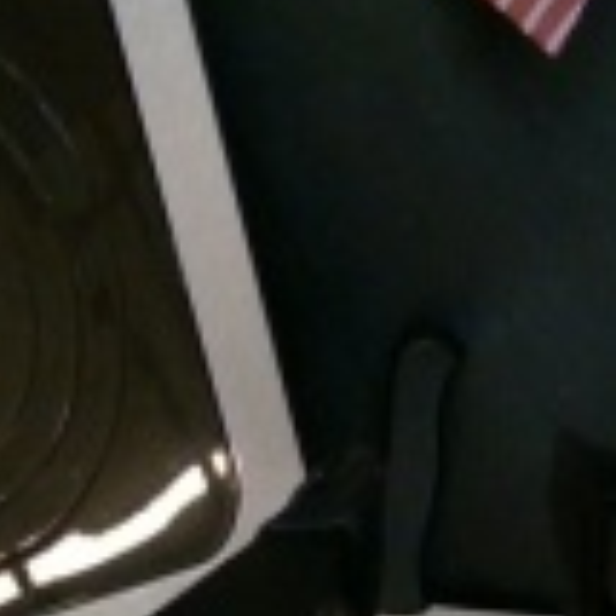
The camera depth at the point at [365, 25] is 219 mm.
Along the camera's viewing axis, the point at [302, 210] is 227 mm out.
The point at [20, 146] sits 201 mm from the camera.
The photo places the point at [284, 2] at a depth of 220 mm.
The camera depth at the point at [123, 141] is 198 mm.
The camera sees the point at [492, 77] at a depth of 217 mm.
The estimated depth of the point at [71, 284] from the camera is 203 mm.
